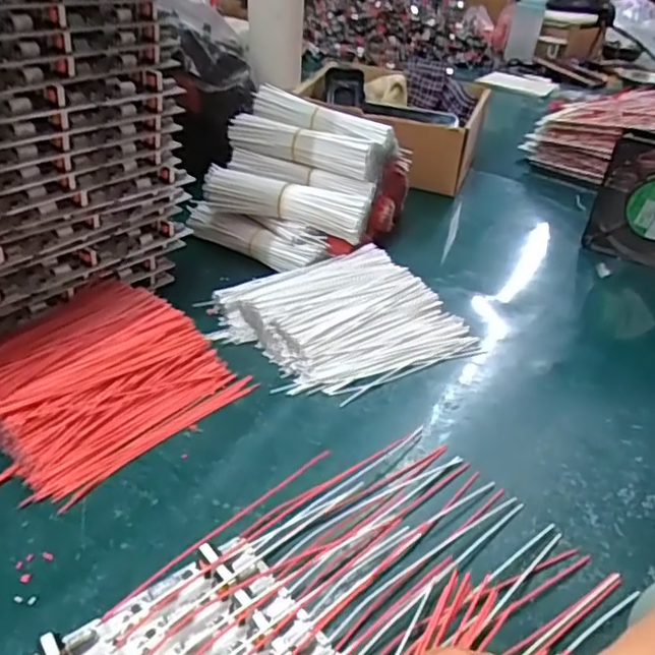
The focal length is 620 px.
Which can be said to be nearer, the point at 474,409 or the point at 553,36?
the point at 474,409

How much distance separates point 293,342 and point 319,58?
122.1cm

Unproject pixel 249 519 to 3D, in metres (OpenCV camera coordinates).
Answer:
(-0.042, 0.103, 0.333)

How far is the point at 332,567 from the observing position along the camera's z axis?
0.313 metres

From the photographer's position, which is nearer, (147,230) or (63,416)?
(63,416)

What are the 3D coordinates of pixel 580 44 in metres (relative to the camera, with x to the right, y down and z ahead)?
(0.639, -0.716, 1.558)

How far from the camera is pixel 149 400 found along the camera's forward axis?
0.394 metres

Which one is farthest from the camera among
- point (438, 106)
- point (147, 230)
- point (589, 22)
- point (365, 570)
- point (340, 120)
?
point (589, 22)

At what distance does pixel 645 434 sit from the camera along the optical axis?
1.364ft

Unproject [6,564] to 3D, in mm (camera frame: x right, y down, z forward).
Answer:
(-155, 115, 298)

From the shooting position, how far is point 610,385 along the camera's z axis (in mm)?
465

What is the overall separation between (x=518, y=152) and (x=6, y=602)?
0.814 metres

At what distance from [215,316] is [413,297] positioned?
0.541 ft

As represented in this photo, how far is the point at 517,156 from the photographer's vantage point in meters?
0.868

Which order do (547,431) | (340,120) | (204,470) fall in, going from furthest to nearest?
1. (340,120)
2. (547,431)
3. (204,470)

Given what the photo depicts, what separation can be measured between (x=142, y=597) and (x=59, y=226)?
0.266 metres

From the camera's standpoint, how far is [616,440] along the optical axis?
409 millimetres

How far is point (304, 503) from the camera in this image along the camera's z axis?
13.49 inches

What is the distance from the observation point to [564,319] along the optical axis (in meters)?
0.528

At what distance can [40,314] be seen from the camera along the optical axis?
452 millimetres

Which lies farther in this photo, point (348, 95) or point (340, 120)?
point (348, 95)

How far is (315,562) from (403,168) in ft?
1.413

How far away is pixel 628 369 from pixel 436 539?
25.6cm
